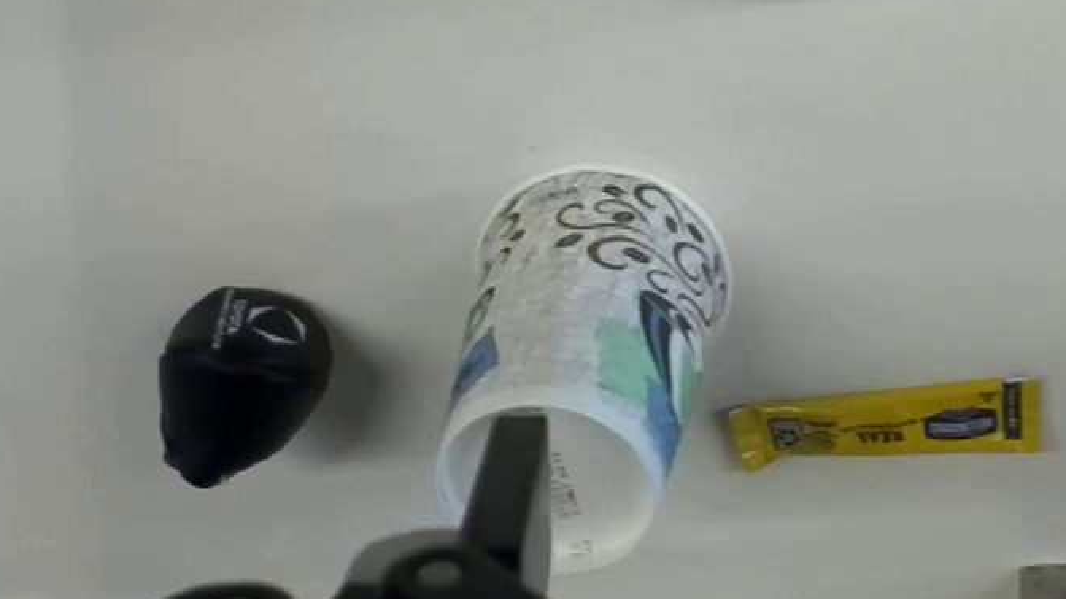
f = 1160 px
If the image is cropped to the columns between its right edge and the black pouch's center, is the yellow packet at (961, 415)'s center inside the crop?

yes

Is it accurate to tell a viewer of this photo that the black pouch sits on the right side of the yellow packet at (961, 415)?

no

